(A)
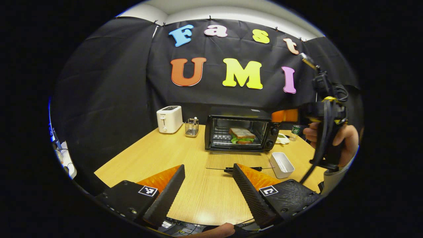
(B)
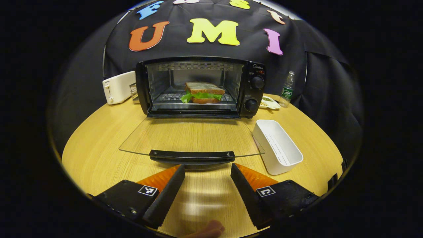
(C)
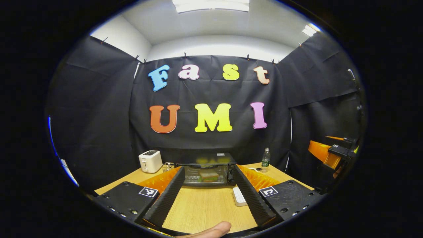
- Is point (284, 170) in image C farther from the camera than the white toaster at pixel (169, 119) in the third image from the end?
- Yes.
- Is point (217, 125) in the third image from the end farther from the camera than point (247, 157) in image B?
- Yes.
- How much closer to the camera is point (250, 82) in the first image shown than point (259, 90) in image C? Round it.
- 22 cm.
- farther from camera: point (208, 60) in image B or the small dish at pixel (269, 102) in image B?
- The small dish at pixel (269, 102) in image B.
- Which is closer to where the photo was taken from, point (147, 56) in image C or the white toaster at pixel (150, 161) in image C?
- The white toaster at pixel (150, 161) in image C.
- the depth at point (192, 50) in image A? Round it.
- 69 cm.
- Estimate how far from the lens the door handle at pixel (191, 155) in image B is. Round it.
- 15 cm.
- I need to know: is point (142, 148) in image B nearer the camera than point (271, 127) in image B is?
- Yes.
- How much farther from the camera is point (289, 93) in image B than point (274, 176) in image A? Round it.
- 8 cm.
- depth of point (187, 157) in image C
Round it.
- 58 cm.
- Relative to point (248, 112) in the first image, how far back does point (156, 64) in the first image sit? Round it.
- 19 cm.
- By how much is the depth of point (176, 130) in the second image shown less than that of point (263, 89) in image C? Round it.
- 70 cm.
